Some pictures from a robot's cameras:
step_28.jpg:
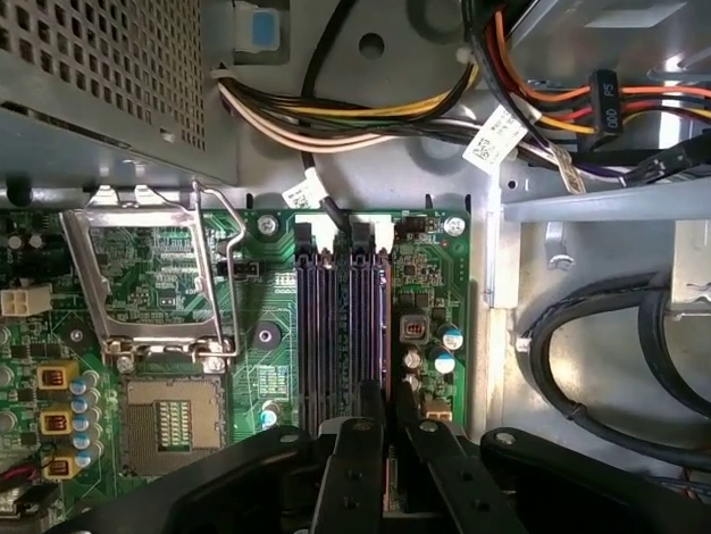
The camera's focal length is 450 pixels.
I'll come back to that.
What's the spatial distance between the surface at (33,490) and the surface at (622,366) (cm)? 25.5cm
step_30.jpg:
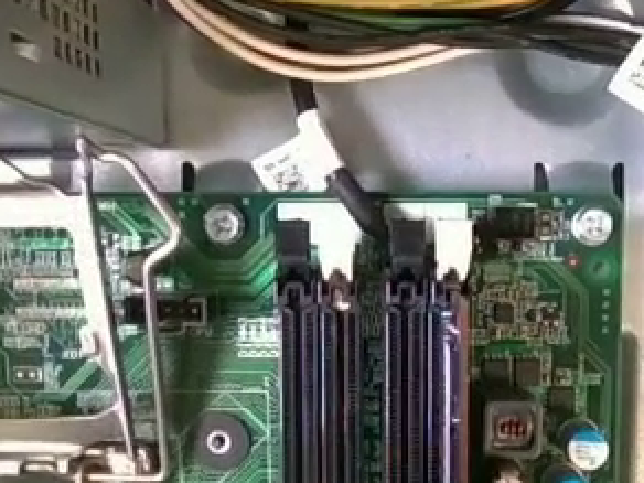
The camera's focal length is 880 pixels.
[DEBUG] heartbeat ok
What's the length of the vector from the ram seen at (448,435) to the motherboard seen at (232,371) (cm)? 4.5cm
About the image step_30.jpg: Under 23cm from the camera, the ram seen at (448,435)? yes
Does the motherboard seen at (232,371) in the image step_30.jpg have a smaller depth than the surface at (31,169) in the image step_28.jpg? no
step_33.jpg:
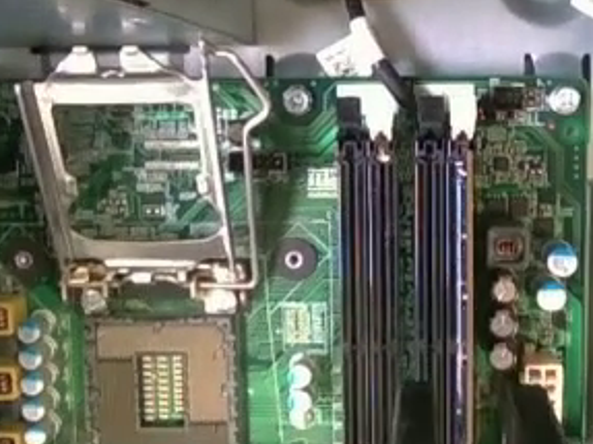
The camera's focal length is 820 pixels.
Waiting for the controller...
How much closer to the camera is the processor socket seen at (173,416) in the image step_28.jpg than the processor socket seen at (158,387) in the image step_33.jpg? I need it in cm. 5.9cm
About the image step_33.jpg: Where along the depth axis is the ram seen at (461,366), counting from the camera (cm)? 20.9cm
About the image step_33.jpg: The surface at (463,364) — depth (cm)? 20.9cm
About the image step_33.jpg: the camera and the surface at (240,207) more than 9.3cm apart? yes
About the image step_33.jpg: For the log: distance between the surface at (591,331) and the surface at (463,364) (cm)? 4.6cm
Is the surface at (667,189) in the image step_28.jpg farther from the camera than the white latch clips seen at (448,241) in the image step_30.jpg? no
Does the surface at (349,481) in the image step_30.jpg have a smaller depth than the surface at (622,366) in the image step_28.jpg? yes
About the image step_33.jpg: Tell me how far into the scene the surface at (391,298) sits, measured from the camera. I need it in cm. 21.9cm
